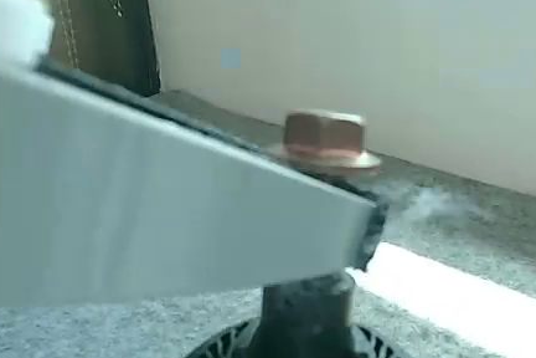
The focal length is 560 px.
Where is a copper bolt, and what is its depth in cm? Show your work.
Location: (324, 141)
Opposite edges: (324, 173), (328, 112)
Apparent size = sqrt((328 - 324)^2 + (173 - 112)^2) = 61 px
Actual size: about 1.1 cm
Distance = focal length * actual size / apparent size = 560 * 1.1 / 61 = 10.1 cm
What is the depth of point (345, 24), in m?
0.544
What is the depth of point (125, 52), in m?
0.721
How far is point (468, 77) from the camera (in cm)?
48.6
